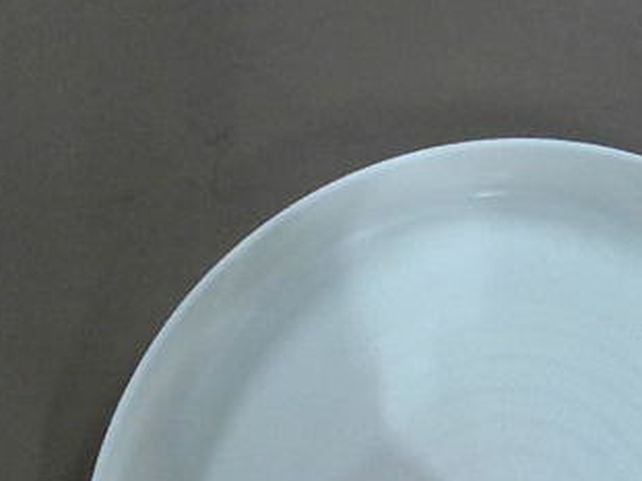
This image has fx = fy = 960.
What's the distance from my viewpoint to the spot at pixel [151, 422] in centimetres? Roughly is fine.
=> 20 cm
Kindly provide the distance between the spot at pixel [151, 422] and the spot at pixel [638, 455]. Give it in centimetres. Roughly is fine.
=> 11 cm
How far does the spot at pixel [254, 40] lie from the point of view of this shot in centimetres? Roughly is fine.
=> 22 cm
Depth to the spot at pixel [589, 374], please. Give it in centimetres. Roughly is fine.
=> 22 cm
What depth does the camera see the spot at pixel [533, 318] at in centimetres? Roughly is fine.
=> 22 cm
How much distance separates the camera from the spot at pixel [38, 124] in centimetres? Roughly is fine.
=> 22 cm
